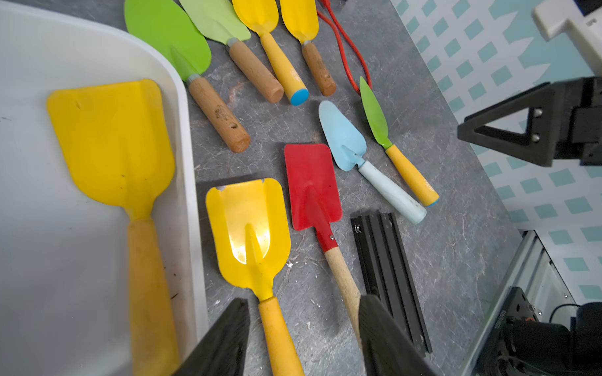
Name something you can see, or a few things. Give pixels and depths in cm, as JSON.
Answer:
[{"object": "shallow white plastic storage box", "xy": [185, 137], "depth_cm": 14.9}, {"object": "yellow square-bladed shovel", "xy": [111, 145], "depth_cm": 17.1}]

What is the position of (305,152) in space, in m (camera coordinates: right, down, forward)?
(0.005, -0.039, 0.258)

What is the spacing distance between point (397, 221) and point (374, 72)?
27.0 centimetres

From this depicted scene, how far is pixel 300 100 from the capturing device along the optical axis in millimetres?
272

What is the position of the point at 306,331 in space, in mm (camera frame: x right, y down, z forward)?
(5, 127, 211)

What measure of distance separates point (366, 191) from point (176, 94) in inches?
9.69

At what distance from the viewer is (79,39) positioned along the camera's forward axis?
143 millimetres

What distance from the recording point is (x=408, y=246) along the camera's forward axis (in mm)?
314

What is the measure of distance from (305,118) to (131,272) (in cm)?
23.6

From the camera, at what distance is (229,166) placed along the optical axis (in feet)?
0.741

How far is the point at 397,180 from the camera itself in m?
0.349

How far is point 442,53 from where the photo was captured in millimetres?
581

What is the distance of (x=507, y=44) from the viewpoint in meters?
0.484

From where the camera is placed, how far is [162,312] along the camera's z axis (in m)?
0.149

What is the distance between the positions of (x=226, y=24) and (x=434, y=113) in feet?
1.442

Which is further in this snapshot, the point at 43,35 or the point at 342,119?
the point at 342,119

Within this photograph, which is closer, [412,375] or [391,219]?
[412,375]

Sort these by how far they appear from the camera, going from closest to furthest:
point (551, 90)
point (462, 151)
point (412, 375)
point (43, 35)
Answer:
1. point (412, 375)
2. point (43, 35)
3. point (551, 90)
4. point (462, 151)
